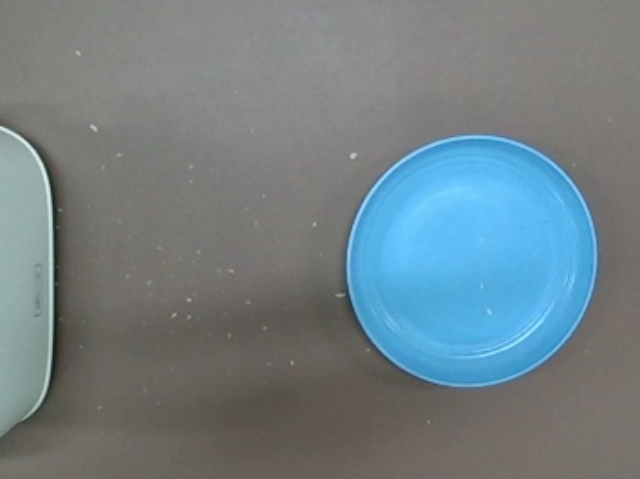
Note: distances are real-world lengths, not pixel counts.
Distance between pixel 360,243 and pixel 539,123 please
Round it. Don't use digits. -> Seventeen centimetres
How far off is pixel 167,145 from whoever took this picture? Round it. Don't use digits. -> Fifty-five centimetres
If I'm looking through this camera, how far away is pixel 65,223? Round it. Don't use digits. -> Fifty-five centimetres
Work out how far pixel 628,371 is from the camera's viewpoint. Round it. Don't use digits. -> Fifty-seven centimetres
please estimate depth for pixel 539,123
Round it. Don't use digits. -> Fifty-five centimetres
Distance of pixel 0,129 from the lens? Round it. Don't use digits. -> Fifty-two centimetres
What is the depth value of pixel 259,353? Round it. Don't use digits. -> Fifty-seven centimetres
